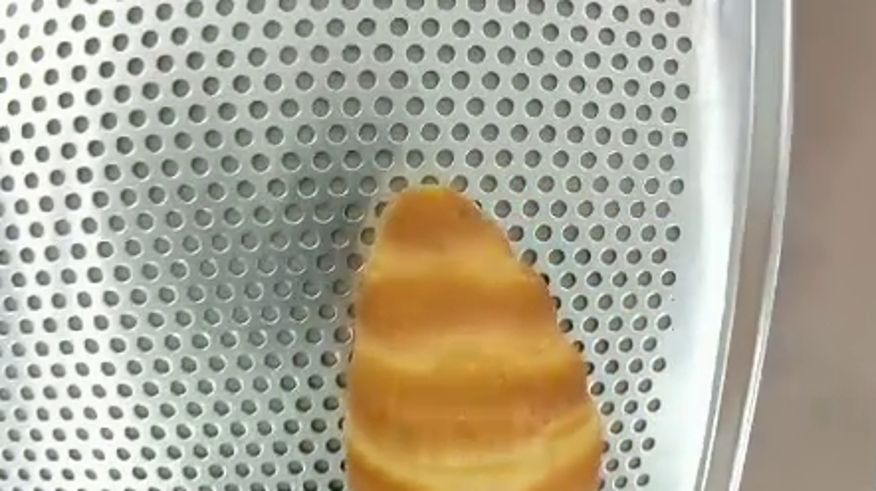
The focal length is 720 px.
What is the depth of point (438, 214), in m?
0.166
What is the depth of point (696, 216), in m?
0.201
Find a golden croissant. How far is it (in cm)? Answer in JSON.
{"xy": [468, 418], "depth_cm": 16.3}
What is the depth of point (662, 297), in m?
0.208
